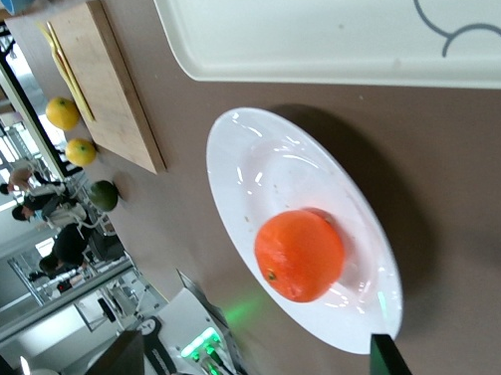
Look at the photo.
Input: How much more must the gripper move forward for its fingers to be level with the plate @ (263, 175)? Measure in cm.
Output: 18.8 centimeters
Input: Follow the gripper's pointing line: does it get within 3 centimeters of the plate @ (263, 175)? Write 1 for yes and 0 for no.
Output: 0
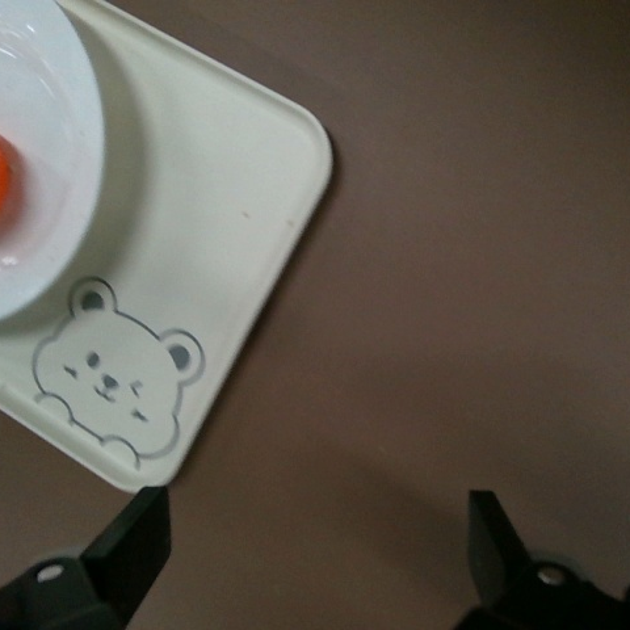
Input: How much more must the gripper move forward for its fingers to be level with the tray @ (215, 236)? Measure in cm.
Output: 15.7 centimeters
